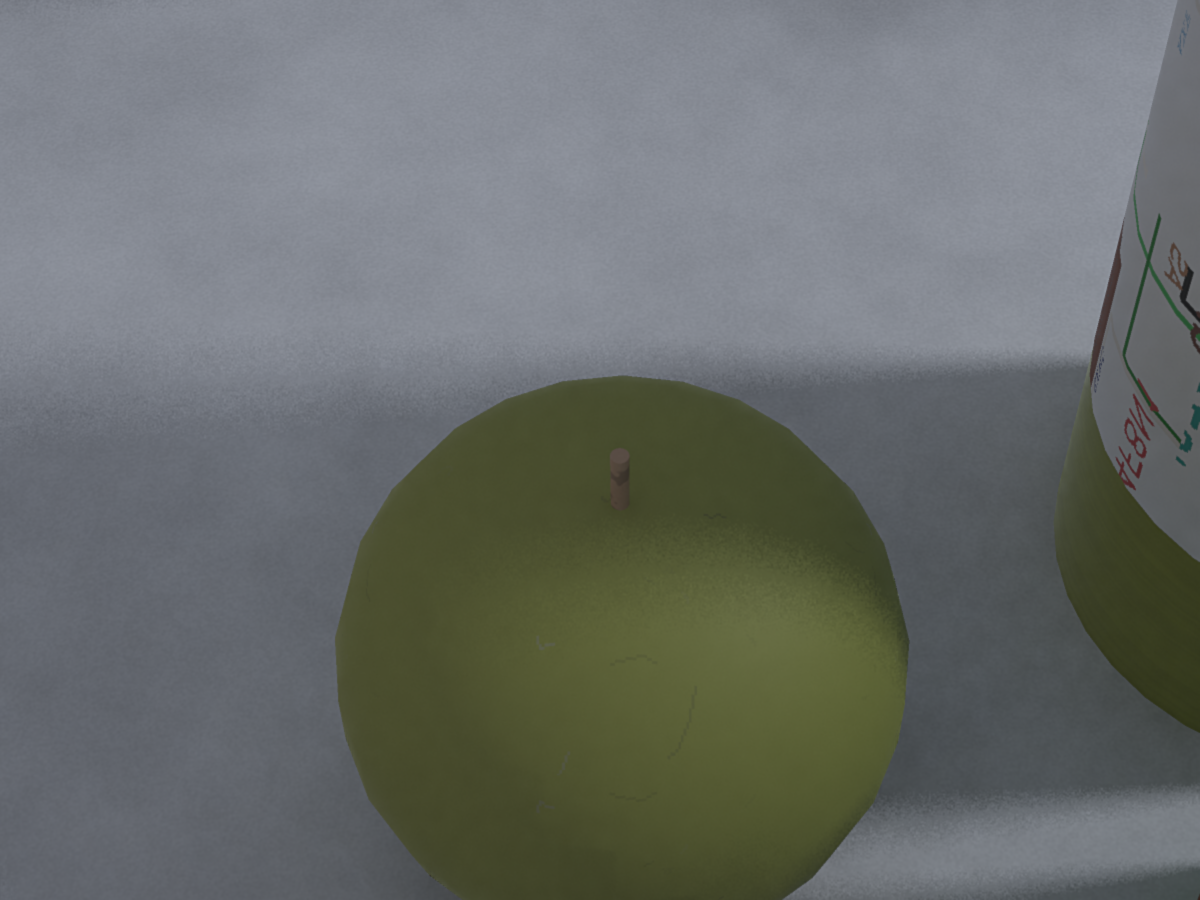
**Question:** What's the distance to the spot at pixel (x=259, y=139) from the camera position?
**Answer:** 45.2 centimeters

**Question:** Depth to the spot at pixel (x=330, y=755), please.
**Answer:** 36.4 centimeters

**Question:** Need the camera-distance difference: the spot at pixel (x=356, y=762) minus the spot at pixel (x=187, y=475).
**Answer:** -7.8 centimeters

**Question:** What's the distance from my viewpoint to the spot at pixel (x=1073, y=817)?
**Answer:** 35.6 centimeters

